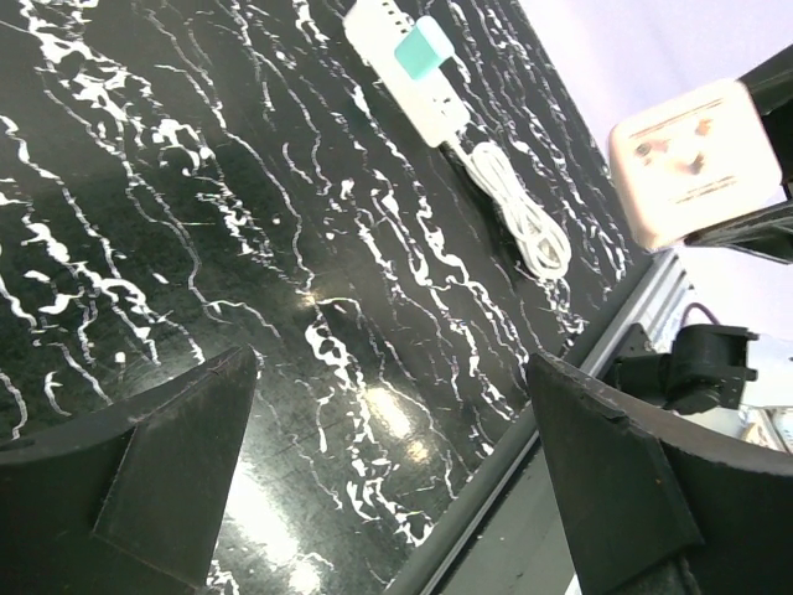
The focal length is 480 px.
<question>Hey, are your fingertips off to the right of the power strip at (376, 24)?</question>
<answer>yes</answer>
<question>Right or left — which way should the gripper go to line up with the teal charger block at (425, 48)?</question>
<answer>right</answer>
